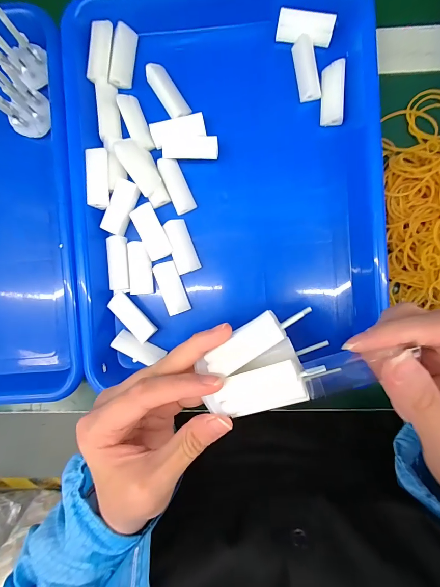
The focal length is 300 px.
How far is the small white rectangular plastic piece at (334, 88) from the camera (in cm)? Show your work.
Edge pixels: (333, 61), (331, 126)
Actual size ≈ 5.5 cm
Size in the image = √((333 - 331)² + (126 - 61)²) = 65 px
Distance = focal length · actual size / size in the image = 300 · 5.5 / 65 = 25.4 cm
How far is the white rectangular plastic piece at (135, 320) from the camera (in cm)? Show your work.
Edge pixels: (112, 297), (150, 337)
Actual size ≈ 4.8 cm
Size in the image = √((150 - 112)² + (337 - 297)²) = 55 px
Distance = focal length · actual size / size in the image = 300 · 4.8 / 55 = 26.2 cm
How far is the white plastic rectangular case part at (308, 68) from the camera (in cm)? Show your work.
Edge pixels: (300, 35), (311, 101)
Actual size ≈ 5.6 cm
Size in the image = √((311 - 300)² + (101 - 35)²) = 67 px
Distance = focal length · actual size / size in the image = 300 · 5.6 / 67 = 25.1 cm
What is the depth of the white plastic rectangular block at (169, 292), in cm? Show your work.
Edge pixels: (161, 262), (180, 313)
Actual size ≈ 4.7 cm
Size in the image = √((180 - 161)² + (313 - 262)²) = 54 px
Distance = focal length · actual size / size in the image = 300 · 4.7 / 54 = 26.1 cm
